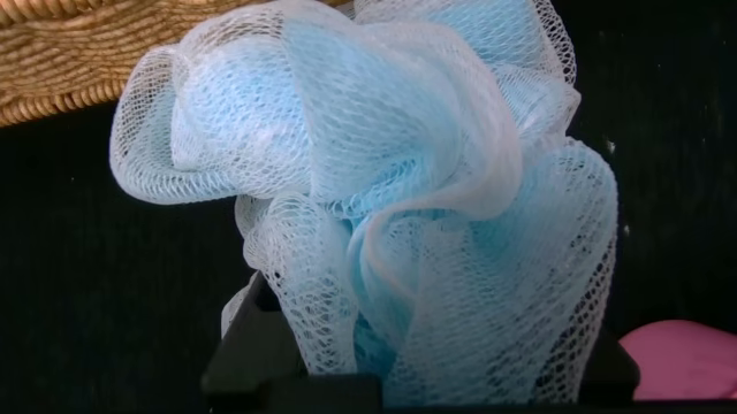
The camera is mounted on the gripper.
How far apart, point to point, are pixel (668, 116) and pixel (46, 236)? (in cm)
roughly 26.0 centimeters
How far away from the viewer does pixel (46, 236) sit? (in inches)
roughly 5.6 inches
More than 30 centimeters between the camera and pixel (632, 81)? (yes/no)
no
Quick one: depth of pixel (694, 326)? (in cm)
roughly 16.1 centimeters
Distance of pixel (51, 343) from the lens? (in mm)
roughly 143 millimeters
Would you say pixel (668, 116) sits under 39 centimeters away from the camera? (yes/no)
yes
